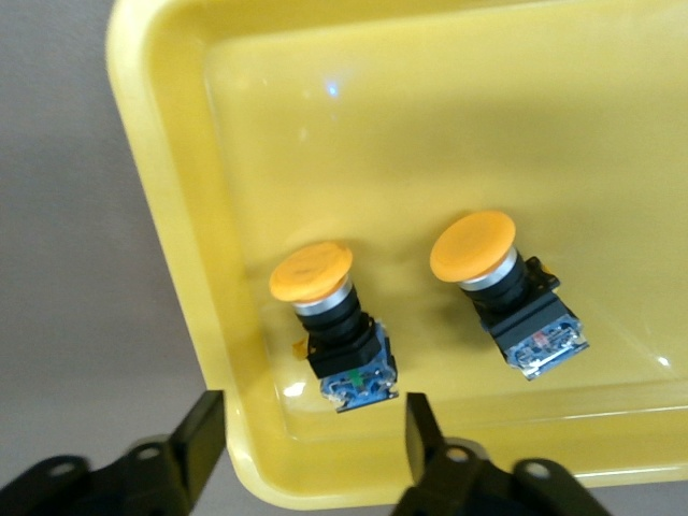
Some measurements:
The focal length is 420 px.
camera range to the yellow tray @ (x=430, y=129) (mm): 178
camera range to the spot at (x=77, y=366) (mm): 230
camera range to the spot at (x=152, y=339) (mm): 223
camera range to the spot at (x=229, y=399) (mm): 203
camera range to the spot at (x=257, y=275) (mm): 205
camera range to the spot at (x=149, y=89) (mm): 142
